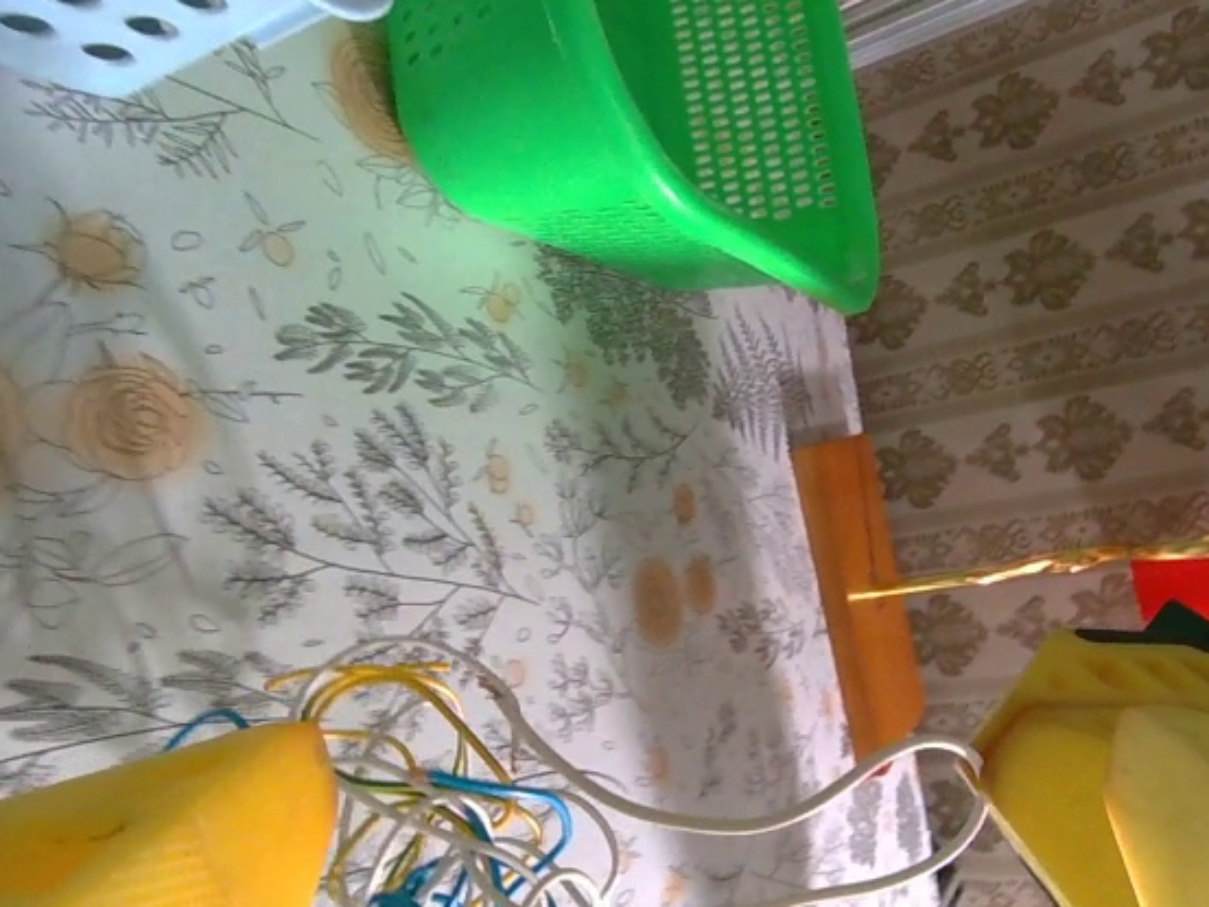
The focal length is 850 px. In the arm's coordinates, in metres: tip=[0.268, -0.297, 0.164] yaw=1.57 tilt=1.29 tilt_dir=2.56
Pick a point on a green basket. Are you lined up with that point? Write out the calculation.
Green basket: at (580, 40)
Where the gripper would land, going straight down: (17, 814)
Offset right in the picture ≈ 0.019 m
Offset up in the picture ≈ 0.170 m
Picture right, in the arm's axes = (cos(yaw), sin(yaw)) = (cos(1.57), sin(1.57)) = (0.001, 1.000)
Picture up, in the arm's axes = (-sin(yaw), cos(yaw)) = (-1.000, 0.001)
Move = offset right × picture right + offset up × picture up = 0.019 × (0.001, 1.000) + 0.170 × (-1.000, 0.001) = (-0.170, 0.019) m
New position = tip + move = (0.268, -0.297) + (-0.170, 0.019) = (0.098, -0.278) m
Distance to move = √((-0.170)² + 0.019²) = 0.171 m
Lined up (within 0.02 m)? 0.171 ≥ 0.02, so no
